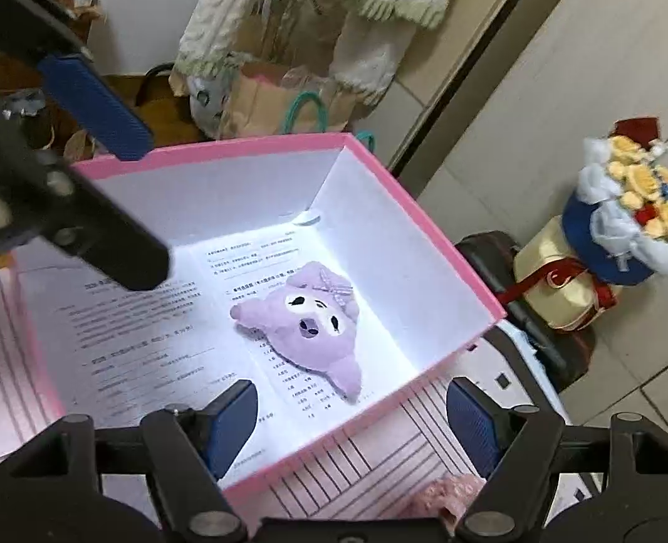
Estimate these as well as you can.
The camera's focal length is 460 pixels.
Operator: What depth does the camera see the spot at (x=660, y=295) at?
Robot: 79.5 cm.
Operator: Give the depth of the purple plush toy at (x=308, y=332) relative to the camera.
Robot: 34.0 cm.
Operator: From where the camera sits, does the spot at (x=191, y=202) lie nearer than the spot at (x=362, y=53)?
Robot: Yes.
Operator: distance camera the open pink box at (x=208, y=150)
Robot: 30.9 cm.
Operator: In this picture, how far from the camera is the spot at (x=467, y=294)?
Robot: 34.3 cm.
